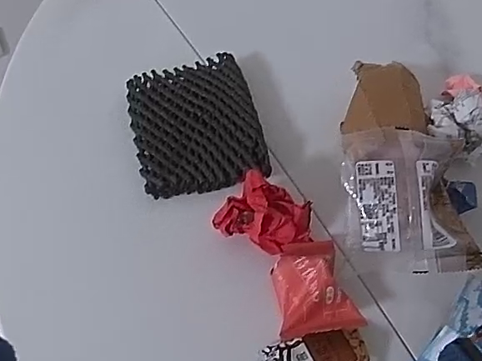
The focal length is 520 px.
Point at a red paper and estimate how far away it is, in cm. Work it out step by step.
Position in the image: (268, 214)
Endpoints: (231, 196), (302, 240)
Apparent size = √((302 - 231)² + (240 - 196)²) = 84 px
Physical size ≈ 5.7 cm
Distance from the camera = focal length × physical size / apparent size = 520 × 5.7 / 84 = 35.3 cm
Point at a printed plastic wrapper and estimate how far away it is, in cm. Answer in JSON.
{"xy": [314, 304], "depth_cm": 30.7}
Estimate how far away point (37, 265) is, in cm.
35.4
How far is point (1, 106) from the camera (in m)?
0.435
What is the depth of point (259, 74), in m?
0.446
